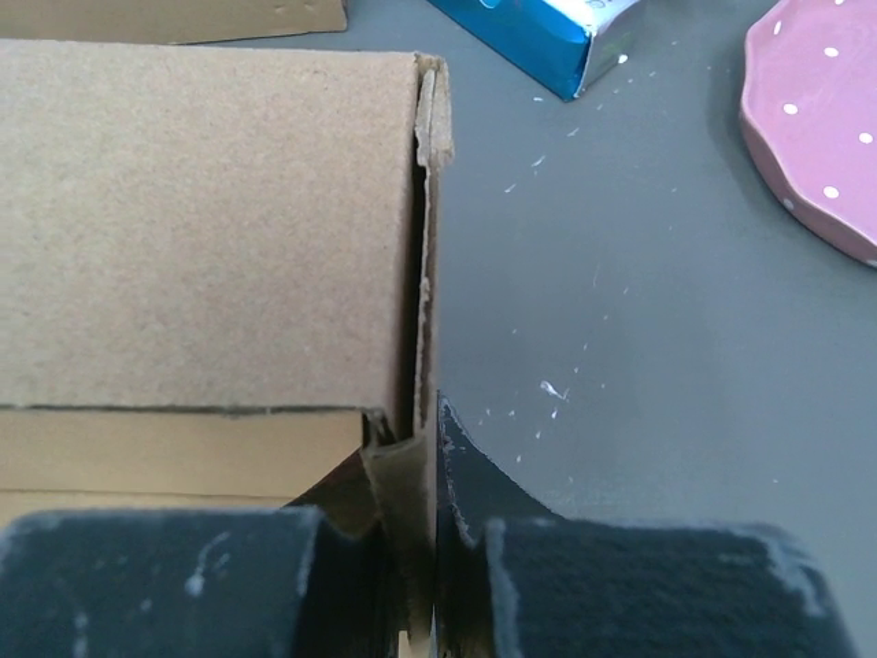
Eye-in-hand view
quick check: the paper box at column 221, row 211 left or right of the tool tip left
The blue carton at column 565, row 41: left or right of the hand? right
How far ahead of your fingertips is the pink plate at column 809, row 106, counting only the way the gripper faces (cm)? 18.6 centimetres
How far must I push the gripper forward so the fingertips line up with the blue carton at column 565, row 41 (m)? 0.205 metres
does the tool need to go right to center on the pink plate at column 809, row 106 yes
